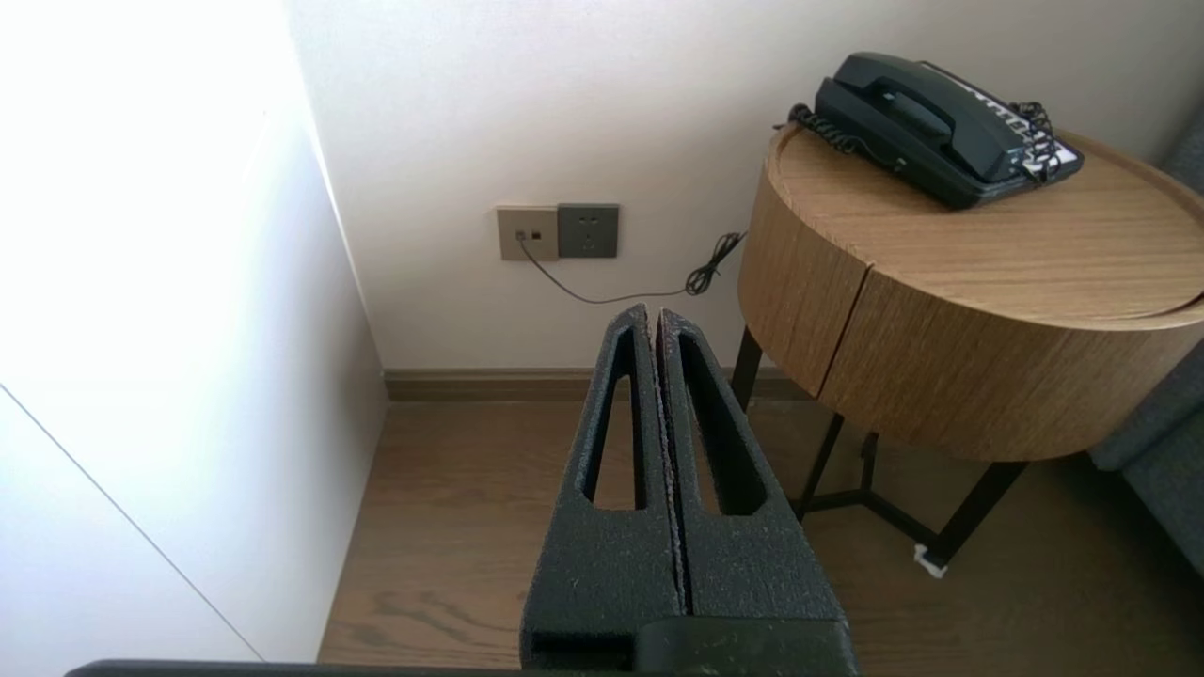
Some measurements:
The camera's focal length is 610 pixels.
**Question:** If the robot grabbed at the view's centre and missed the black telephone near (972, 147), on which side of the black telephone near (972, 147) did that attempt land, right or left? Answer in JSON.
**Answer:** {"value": "left"}

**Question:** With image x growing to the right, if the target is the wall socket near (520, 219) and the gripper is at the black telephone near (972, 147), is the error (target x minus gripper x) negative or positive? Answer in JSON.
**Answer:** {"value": "negative"}

